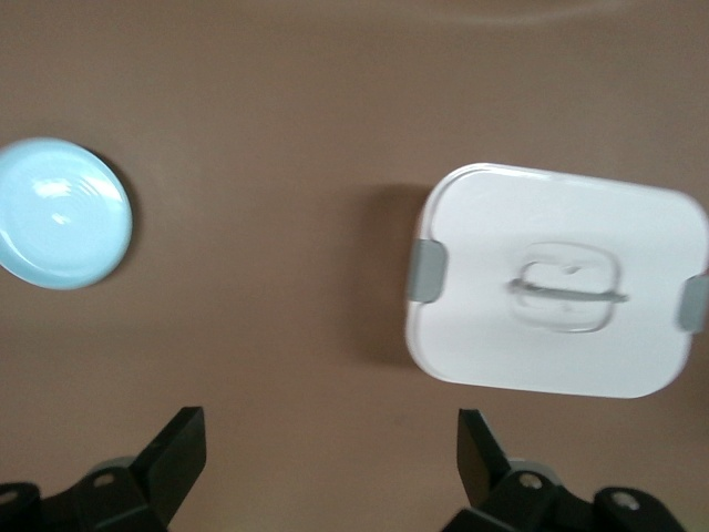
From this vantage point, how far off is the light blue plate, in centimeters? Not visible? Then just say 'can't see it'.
roughly 54.9 cm
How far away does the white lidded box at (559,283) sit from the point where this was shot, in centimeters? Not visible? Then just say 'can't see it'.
roughly 46.5 cm
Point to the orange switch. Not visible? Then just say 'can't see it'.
can't see it
